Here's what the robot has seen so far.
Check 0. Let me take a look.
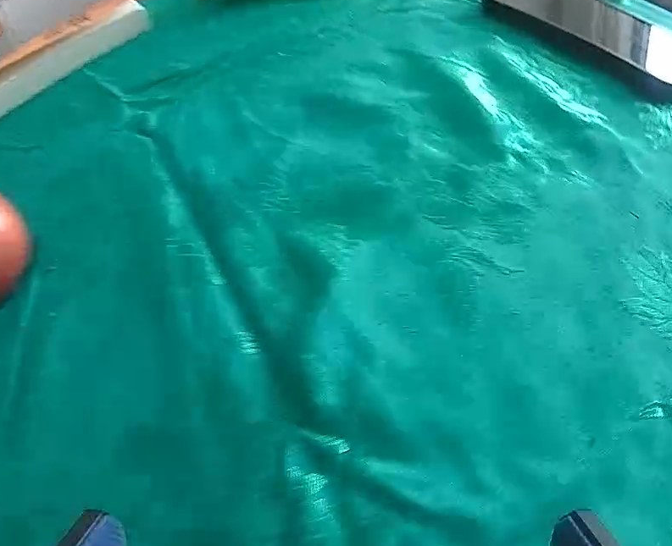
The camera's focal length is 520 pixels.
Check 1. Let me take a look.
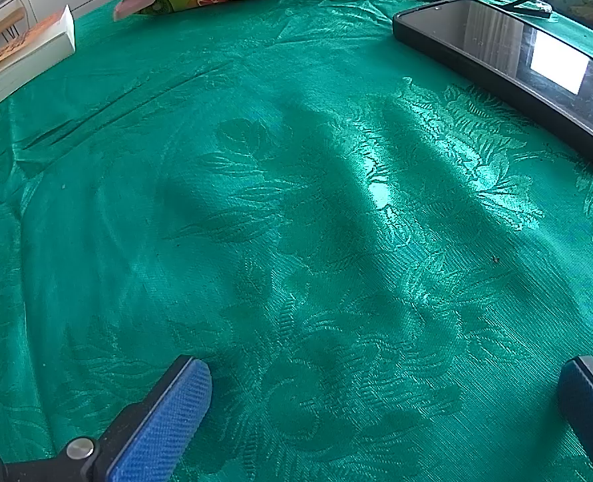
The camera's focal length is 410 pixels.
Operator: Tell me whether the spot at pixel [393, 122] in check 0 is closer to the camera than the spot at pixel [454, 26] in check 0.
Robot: yes
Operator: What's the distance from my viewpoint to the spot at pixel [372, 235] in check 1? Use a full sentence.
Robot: The camera's distance to the spot at pixel [372, 235] in check 1 comes out to 13.5 cm.
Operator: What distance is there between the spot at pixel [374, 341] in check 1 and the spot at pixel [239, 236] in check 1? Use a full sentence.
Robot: The spot at pixel [374, 341] in check 1 and the spot at pixel [239, 236] in check 1 sit about 6.1 cm from each other.
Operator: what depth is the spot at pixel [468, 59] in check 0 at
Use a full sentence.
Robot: The depth of the spot at pixel [468, 59] in check 0 is 27.4 cm.
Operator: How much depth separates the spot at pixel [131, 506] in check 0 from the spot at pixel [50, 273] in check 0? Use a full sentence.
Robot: With the spot at pixel [131, 506] in check 0 set to zero depth, the spot at pixel [50, 273] in check 0 sits at 8.1 cm.
